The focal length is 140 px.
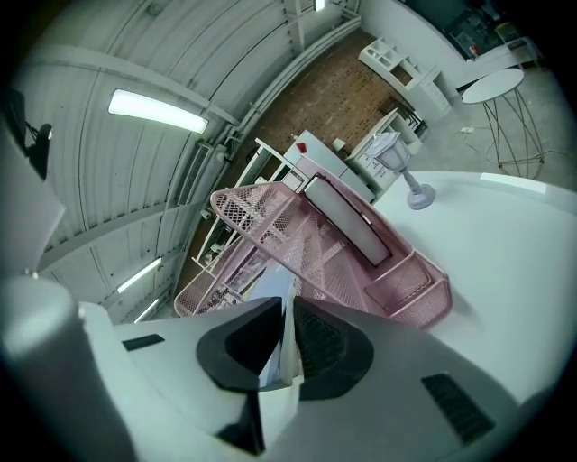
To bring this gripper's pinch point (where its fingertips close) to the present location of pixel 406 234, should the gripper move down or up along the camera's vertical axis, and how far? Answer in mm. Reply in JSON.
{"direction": "up", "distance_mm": 44}

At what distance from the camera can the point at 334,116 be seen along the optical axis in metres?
1.977

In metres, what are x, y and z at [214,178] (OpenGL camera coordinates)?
(-1.536, 1.100, -2.593)

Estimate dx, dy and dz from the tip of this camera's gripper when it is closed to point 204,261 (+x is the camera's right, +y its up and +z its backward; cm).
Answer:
(-204.4, -72.6, -294.8)

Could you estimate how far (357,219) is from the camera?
224 mm

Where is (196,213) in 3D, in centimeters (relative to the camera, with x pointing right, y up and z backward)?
(-229.0, 42.5, -311.1)

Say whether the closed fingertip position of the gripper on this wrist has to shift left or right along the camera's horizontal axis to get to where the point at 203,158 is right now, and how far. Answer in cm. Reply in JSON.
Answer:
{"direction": "left", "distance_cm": 140.4}

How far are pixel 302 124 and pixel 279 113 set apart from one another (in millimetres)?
511

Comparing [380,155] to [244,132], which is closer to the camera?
[380,155]

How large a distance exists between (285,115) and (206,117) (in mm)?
1398

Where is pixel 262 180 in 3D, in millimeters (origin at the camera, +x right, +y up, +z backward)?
(-385, 812, -2120)

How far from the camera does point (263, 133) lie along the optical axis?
230.2 centimetres

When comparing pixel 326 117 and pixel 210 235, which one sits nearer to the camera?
pixel 326 117

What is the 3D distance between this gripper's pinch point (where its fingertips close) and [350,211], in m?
0.185

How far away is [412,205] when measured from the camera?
25.3cm

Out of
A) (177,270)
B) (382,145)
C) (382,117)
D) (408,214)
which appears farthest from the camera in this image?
(177,270)

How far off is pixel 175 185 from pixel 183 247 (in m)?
2.361

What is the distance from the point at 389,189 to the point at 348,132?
2.450 meters

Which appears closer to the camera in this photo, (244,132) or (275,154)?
(275,154)

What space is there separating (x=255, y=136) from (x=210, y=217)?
1838mm

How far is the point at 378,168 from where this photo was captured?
1.768 metres

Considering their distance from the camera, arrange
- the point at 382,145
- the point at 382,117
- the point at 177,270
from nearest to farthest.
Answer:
the point at 382,145, the point at 382,117, the point at 177,270

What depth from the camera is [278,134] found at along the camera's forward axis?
2.273m

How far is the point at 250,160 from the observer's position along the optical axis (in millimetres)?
1995

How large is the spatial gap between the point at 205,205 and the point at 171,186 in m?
1.148

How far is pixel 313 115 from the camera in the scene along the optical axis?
2.030 metres

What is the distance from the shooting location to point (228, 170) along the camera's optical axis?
2.666 m
